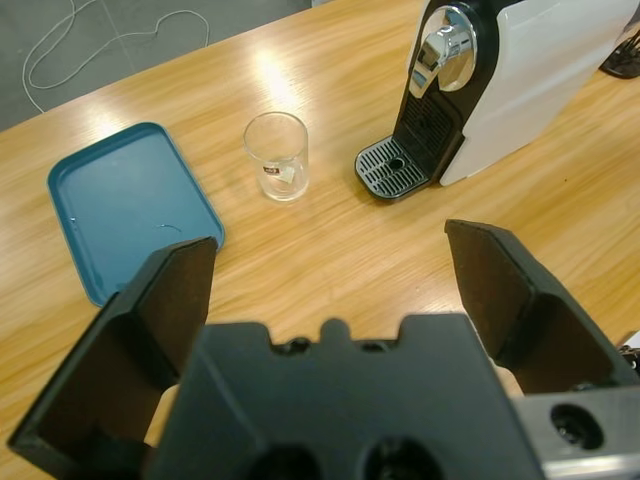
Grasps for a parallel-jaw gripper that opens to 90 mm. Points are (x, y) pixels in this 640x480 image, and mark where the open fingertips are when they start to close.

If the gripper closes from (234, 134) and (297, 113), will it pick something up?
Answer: No

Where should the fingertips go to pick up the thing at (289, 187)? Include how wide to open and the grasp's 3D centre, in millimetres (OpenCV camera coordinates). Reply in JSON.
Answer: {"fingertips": [[240, 158], [315, 146]], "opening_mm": 90, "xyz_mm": [-58, -128, 356]}

